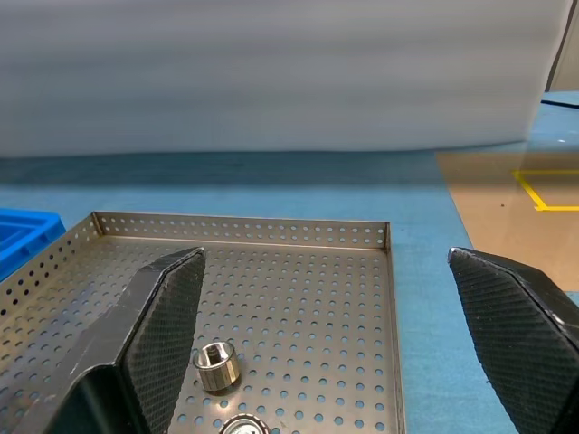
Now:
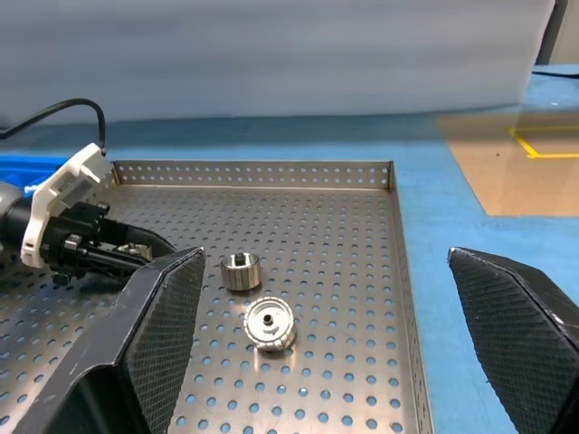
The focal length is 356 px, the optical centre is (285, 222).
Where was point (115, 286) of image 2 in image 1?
hidden
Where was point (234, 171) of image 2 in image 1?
[221, 226]
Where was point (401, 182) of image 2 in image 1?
[398, 240]
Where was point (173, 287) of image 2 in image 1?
on the gripper
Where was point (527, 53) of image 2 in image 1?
[532, 89]
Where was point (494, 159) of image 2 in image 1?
[498, 211]
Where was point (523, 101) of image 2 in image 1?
[528, 138]
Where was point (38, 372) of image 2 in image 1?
out of view
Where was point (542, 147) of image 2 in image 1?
[549, 197]
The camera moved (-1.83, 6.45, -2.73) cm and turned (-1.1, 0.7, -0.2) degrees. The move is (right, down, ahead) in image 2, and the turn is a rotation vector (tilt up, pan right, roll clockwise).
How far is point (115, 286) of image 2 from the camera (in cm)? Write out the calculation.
In image 1: hidden, so can't triangulate
Depth by eye ≈ 33.8 cm
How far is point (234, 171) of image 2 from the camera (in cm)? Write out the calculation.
In image 1: (221, 226)
Lens distortion: small
Without the rotation = (221, 226) rotated by (1.1, -0.7, 0.2) degrees = (216, 219)
Parallax in y = 219 - 171 = 48 px
Pixels from centre = 219 - 222 = -3 px
Depth = (focal length * move down - pixels from centre * move ahead) / parallax = (356 * 6.45 - (-3) * (-2.73)) / 48 = (2296.2 - 8.19) / 48 = 2288.01 / 48 = 47.7 cm
